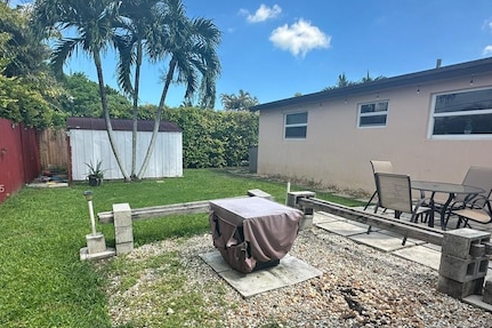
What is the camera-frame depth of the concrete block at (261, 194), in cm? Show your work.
Edges: (247, 193), (272, 197)
Real size parallel to the image plane ≈ 39.5 cm
Size in pixels = sqrt((272 - 247)^2 + (197 - 193)^2) = 25 px
Focal length ≈ 290 px
Distance from the camera = focal length * real size / size in pixels = 290 * 39.5 / 25 = 458.2 cm
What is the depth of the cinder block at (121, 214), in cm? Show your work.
Edges: (122, 203), (122, 226)
Real size parallel to the image plane ≈ 30.4 cm
Size in pixels = 226 - 203 = 23 px
Distance from the camera = focal length * real size / size in pixels = 290 * 30.4 / 23 = 383.3 cm
